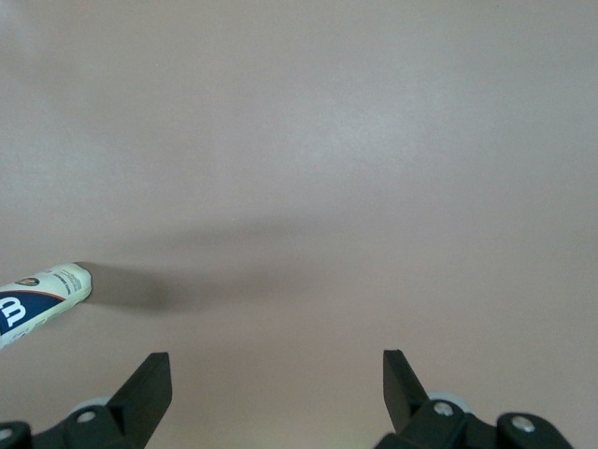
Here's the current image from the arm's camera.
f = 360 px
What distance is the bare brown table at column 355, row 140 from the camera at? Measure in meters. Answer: 0.591 m
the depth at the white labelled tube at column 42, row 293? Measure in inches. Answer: 20.1 in
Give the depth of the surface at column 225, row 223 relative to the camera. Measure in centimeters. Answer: 61.4 cm
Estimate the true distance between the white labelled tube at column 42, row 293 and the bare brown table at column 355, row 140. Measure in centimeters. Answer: 52.0 cm
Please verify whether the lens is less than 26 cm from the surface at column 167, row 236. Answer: no
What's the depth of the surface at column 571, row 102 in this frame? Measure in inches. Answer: 22.6 in
